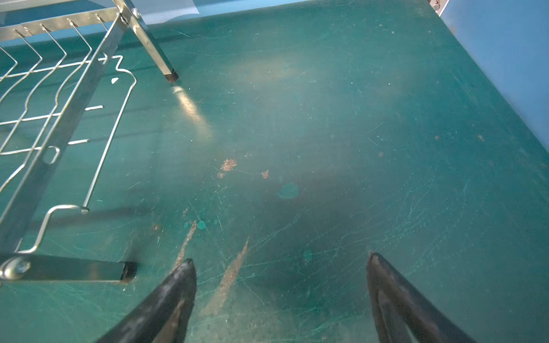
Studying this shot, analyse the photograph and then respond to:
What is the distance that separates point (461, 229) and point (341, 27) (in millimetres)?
273

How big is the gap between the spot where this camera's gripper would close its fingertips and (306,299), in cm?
7.2

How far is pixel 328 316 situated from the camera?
13.6cm

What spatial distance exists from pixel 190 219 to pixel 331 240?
128mm

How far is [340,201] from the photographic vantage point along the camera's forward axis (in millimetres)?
172

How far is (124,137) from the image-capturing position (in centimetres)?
23.3

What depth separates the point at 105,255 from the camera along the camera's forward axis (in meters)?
0.173

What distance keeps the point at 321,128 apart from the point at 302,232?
104mm

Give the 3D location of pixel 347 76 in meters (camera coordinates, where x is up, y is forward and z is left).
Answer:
(0.093, 0.239, -0.089)

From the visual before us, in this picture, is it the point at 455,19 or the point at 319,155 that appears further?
the point at 455,19

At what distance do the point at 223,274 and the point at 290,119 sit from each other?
0.509 ft

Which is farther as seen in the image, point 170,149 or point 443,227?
point 170,149

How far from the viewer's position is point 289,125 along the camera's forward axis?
0.216 metres

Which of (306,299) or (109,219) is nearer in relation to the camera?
(306,299)

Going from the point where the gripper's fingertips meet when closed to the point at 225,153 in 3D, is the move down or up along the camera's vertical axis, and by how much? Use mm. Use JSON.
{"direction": "up", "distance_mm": 54}

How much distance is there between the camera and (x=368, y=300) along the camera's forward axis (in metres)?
0.137

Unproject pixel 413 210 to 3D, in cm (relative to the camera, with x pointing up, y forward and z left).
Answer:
(-4.2, 16.2, -11.5)

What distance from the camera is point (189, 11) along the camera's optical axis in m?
0.342

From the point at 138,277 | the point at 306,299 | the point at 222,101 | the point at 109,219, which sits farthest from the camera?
the point at 222,101

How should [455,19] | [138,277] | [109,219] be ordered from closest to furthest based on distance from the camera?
[138,277], [109,219], [455,19]

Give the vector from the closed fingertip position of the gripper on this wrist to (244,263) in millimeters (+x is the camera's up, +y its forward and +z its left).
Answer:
(-32, 63, 25)

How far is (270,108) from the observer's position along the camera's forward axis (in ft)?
0.753

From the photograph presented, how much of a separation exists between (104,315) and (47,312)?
0.050 meters

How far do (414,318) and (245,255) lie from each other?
0.123 metres

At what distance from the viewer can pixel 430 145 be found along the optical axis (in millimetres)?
187

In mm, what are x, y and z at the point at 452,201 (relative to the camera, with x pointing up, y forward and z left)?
(-35, 162, -148)

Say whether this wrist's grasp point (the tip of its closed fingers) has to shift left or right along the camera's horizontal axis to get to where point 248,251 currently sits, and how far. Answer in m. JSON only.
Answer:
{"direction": "left", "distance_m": 0.023}
